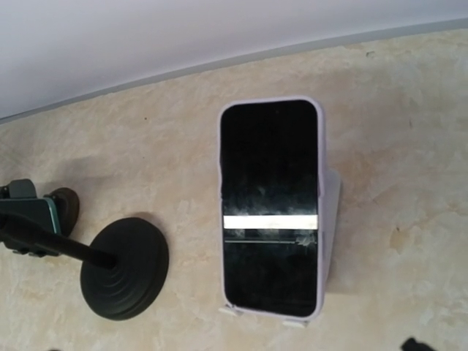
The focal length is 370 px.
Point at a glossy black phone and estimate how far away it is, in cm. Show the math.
Pixel: (268, 142)
Edge pixels: (268, 101), (270, 312)
Span in pixels = sqrt((270 - 268)^2 + (312 - 101)^2) = 211 px
Real span: about 14.5 cm
Distance = focal length * real span / span in pixels = 370 * 14.5 / 211 = 25.4 cm
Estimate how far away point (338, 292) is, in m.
0.286
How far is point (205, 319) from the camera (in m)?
0.323
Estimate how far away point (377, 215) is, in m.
0.302
